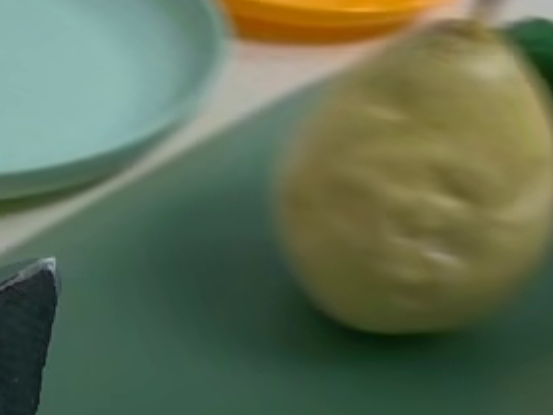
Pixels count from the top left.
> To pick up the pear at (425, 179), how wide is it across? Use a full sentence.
The pear at (425, 179) has a width of 7.7 cm.
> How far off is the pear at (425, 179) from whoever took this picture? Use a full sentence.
The camera sees the pear at (425, 179) at a depth of 17.7 cm.
